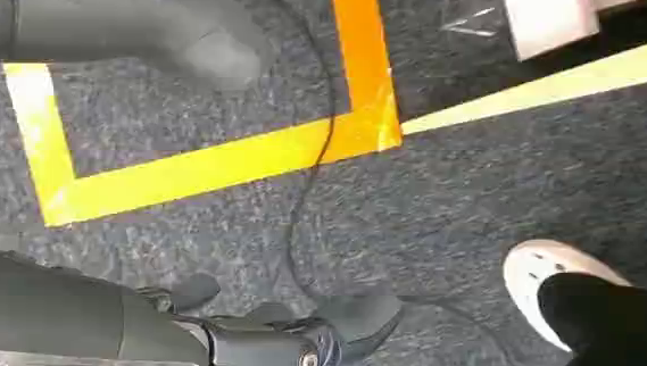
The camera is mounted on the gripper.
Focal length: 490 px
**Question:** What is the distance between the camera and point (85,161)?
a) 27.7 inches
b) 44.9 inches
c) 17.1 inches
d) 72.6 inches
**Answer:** a

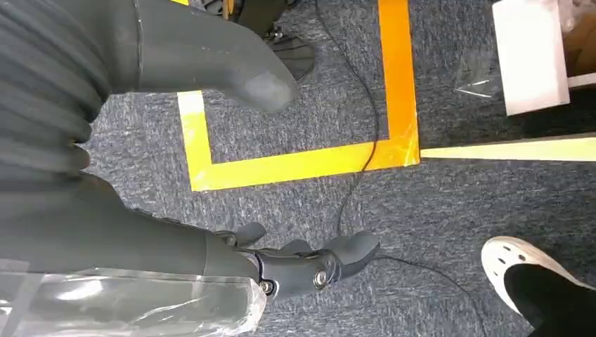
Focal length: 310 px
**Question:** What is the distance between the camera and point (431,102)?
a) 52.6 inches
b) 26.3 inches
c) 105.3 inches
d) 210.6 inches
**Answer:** b

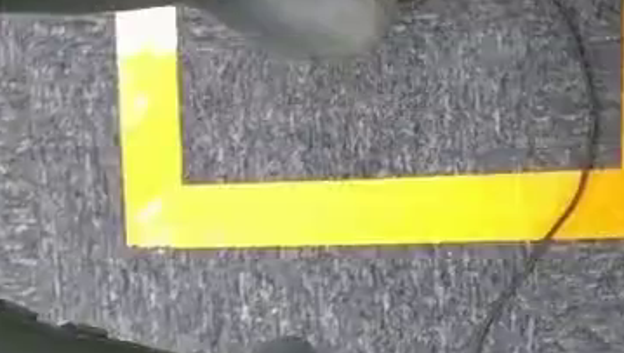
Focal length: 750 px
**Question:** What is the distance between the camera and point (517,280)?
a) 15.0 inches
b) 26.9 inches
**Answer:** b

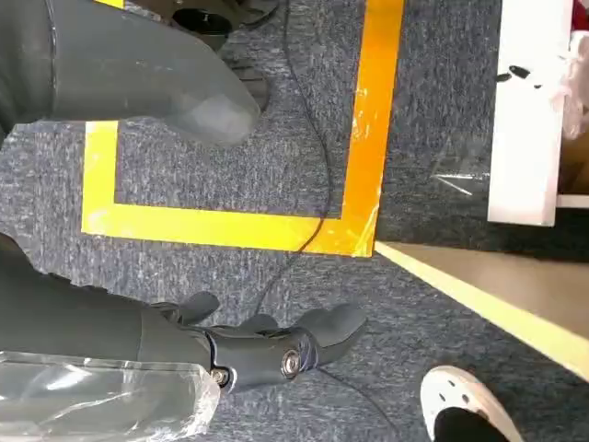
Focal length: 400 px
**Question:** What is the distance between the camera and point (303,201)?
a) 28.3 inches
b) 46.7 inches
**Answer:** a

